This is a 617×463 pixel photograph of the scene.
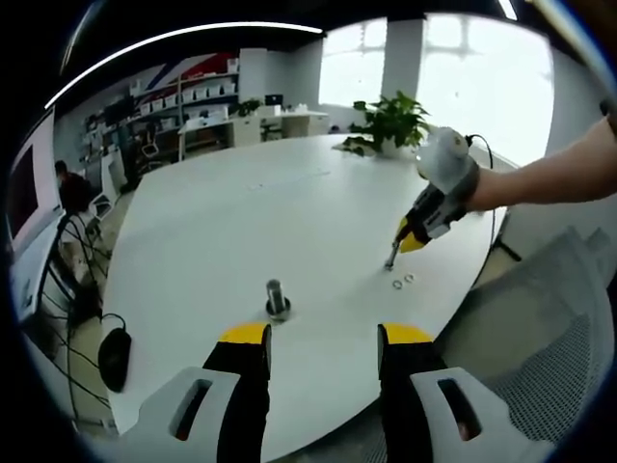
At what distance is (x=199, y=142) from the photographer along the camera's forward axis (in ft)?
12.707

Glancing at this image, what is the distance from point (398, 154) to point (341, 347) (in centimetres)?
101.3

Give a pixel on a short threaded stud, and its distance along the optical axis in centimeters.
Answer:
(277, 299), 24.7 centimeters

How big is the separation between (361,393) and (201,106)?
19.033ft

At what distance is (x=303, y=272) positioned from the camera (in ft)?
1.139

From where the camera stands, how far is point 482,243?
17.56 inches

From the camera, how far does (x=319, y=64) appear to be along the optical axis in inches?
133.04

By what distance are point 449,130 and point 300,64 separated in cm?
558.8

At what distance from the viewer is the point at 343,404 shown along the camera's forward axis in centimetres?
18.0

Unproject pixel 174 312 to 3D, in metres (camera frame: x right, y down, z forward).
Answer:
(-0.240, 0.125, 0.252)

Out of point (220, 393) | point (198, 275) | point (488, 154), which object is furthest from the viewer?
point (488, 154)

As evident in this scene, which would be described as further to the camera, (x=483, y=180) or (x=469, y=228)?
(x=469, y=228)

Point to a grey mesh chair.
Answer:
(540,328)

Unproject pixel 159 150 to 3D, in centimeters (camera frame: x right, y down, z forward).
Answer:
(-398.5, -207.2, 354.0)

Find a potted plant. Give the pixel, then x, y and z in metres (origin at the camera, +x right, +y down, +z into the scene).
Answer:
[390, 121], at (0.341, -0.556, 0.845)

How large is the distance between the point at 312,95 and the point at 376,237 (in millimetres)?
4780

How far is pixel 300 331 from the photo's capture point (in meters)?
0.260

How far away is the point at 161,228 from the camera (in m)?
0.416

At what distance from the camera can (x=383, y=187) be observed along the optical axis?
2.144ft

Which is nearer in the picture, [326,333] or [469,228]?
[326,333]

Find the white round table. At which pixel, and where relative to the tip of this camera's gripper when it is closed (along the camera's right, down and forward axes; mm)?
(241,222), offset (-183, -80, 327)
